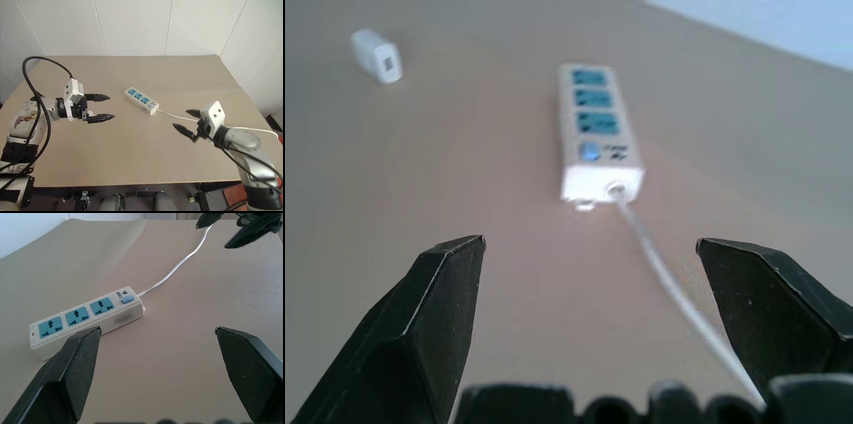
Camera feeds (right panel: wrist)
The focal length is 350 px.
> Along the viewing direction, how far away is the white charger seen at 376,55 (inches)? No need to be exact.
About 13 in.
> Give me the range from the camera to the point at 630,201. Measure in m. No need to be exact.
About 0.28 m.
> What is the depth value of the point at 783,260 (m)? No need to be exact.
About 0.07 m.
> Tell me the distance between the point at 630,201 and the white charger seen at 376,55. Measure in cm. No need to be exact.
About 29 cm.
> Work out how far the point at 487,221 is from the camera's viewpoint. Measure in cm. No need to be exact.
About 26 cm.
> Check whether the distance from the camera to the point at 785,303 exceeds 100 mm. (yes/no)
No.
